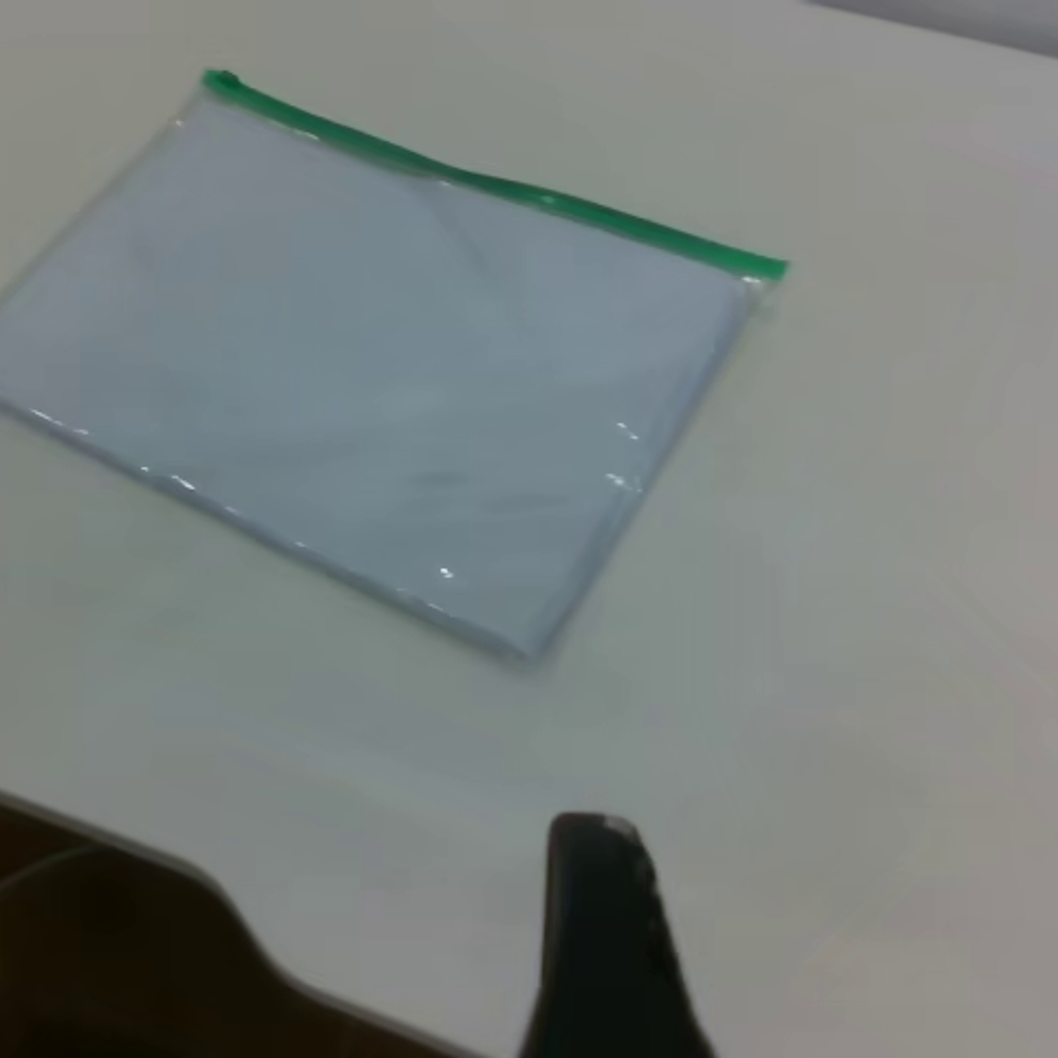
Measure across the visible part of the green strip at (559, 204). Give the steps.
Physical size: about 31.3 cm
Opposite edges: (203, 83), (779, 279)
Apparent size = sqrt((779 - 203)^2 + (279 - 83)^2) = 608 px
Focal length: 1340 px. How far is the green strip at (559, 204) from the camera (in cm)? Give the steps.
Distance from the camera = focal length * physical size / apparent size = 1340 * 31.3 / 608 = 69.0 cm
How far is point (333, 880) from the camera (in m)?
0.48
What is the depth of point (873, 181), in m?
0.66
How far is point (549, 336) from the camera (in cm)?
61.3
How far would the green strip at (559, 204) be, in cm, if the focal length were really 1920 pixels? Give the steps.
Distance from the camera = focal length * physical size / apparent size = 1920 * 31.3 / 608 = 98.8 cm
